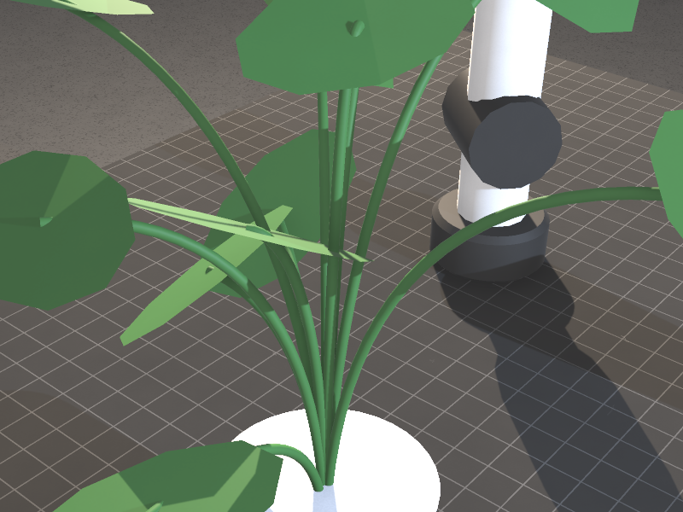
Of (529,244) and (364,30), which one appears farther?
(529,244)

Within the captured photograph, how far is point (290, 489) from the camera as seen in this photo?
1.419ft

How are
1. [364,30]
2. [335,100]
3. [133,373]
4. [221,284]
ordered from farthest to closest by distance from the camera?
1. [335,100]
2. [133,373]
3. [221,284]
4. [364,30]

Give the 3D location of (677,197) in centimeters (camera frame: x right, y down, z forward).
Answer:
(9.4, -1.6, 31.0)

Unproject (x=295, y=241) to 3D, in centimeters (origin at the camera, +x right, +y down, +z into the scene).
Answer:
(-1.6, -0.5, 38.2)

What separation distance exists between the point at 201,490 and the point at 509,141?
1.236 feet

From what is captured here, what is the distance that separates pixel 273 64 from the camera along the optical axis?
34.2cm

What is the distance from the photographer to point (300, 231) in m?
0.484

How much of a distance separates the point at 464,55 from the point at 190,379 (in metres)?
0.541

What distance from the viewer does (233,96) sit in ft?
9.765

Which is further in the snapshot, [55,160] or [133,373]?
[133,373]

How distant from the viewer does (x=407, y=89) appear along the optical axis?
97.9 cm

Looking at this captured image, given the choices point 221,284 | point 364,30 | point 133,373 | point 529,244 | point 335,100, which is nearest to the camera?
point 364,30

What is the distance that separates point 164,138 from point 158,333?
213.9 cm

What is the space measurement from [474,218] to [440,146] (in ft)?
0.614

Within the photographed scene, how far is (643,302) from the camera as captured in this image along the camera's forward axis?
69.7cm

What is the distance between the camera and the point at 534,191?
2.692 ft

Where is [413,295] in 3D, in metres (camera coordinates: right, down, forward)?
(0.046, 0.025, 0.698)

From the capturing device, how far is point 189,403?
60.3 cm

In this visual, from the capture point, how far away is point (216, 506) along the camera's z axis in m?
0.337

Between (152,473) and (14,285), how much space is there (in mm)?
76

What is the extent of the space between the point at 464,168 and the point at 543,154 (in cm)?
5.4
